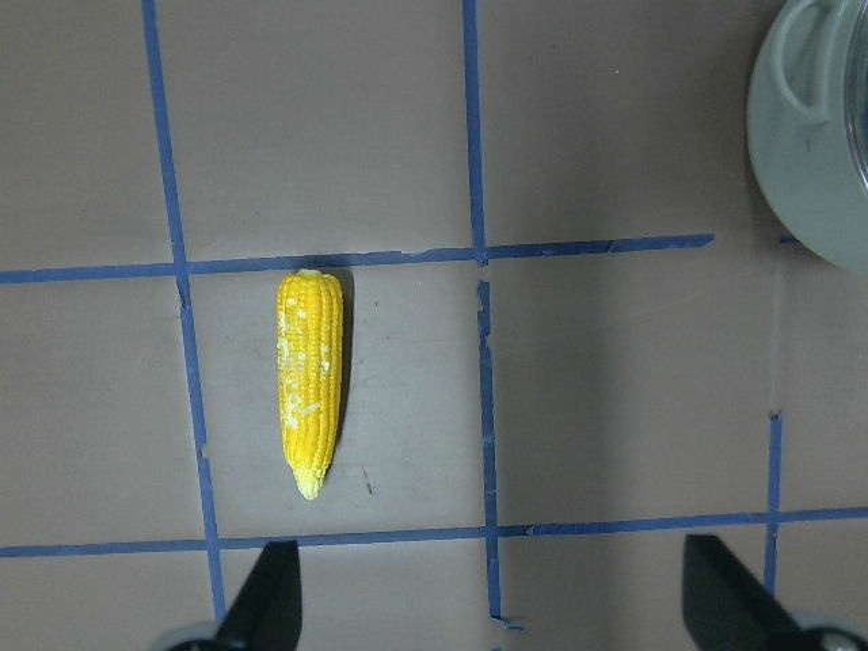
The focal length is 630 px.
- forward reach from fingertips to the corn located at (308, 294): 0.305 meters
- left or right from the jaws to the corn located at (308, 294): left
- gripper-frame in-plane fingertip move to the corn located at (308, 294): left: 0.109 meters / up: 0.047 meters
